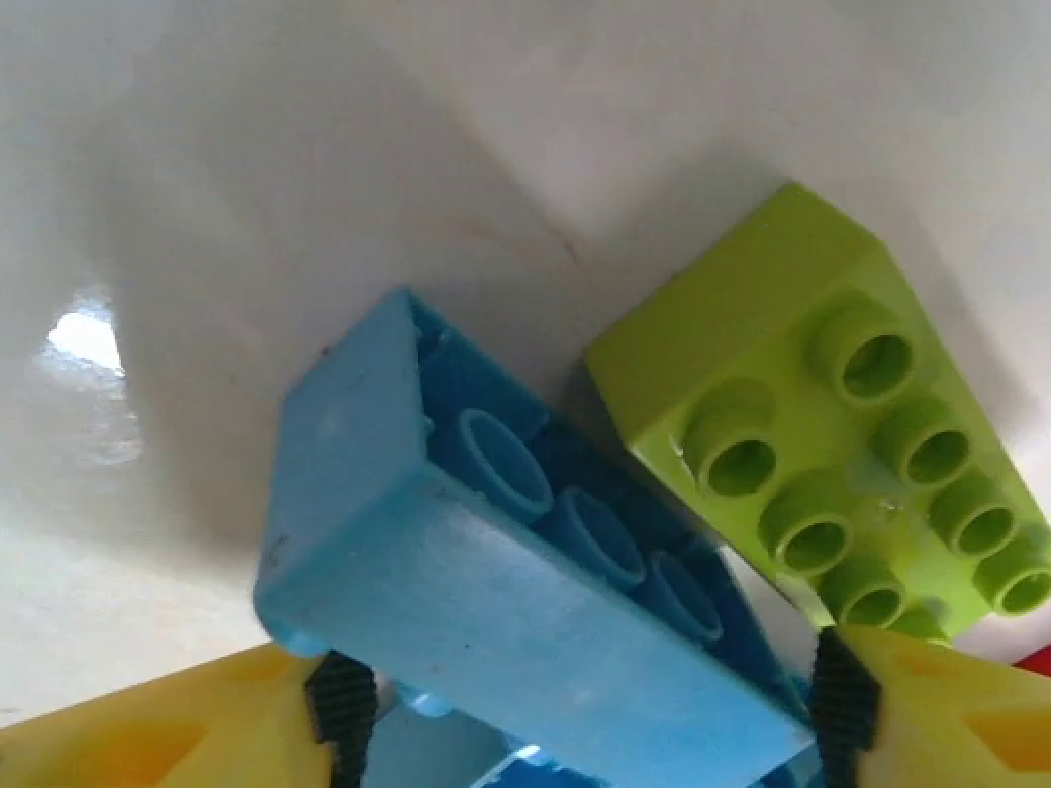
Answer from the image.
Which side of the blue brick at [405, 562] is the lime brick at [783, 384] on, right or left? Right
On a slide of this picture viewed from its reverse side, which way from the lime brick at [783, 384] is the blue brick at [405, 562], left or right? Right
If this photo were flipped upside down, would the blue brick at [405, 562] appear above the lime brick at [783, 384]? Yes
